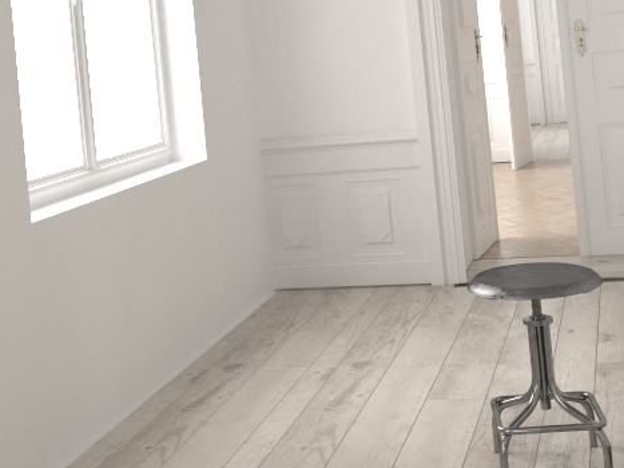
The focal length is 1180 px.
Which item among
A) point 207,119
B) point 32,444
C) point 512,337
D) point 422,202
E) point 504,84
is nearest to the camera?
point 32,444

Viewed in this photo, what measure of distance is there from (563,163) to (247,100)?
17.4 feet

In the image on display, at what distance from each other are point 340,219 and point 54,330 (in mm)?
2573

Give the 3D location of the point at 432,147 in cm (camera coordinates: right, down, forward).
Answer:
(63, -45, 622)

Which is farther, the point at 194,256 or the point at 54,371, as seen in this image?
the point at 194,256

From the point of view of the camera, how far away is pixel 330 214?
6447 millimetres

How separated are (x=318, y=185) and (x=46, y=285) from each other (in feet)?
8.49

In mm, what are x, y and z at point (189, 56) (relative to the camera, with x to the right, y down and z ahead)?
(-585, -834, 5559)

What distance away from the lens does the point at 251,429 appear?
14.2ft

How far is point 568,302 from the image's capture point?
5.71m

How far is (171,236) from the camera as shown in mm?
5168

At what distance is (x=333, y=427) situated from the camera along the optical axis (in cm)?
428

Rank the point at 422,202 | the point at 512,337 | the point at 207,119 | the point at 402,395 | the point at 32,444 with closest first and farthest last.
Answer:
1. the point at 32,444
2. the point at 402,395
3. the point at 512,337
4. the point at 207,119
5. the point at 422,202

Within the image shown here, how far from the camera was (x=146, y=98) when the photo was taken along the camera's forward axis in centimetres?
555

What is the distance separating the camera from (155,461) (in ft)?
13.4

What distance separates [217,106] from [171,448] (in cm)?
208

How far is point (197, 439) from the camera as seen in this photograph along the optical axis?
4284 mm

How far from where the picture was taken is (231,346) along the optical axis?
5486 millimetres

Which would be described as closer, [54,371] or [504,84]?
[54,371]

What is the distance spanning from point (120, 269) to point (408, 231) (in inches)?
83.5

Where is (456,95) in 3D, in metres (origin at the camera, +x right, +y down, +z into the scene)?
(0.82, -0.78, 6.72)

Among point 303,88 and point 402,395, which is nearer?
point 402,395

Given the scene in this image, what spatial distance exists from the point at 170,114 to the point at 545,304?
199 centimetres
